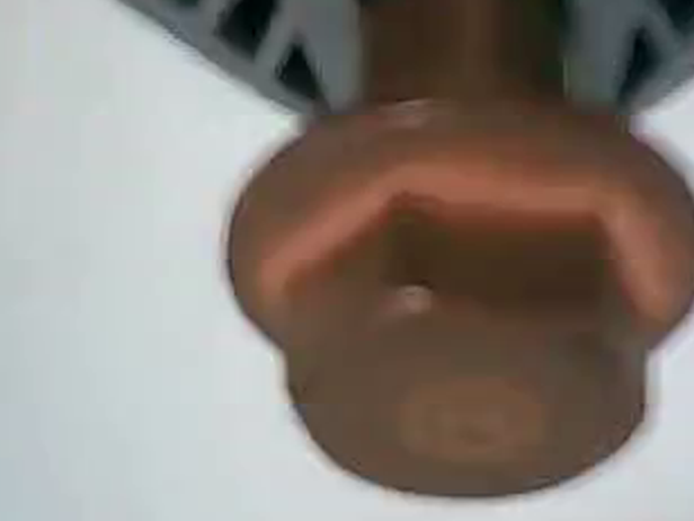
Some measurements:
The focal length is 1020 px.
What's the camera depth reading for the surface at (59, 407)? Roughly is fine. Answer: 323 millimetres.
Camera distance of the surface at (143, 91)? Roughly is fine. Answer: That's 354 millimetres.
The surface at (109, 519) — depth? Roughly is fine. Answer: Looks like 317 millimetres.
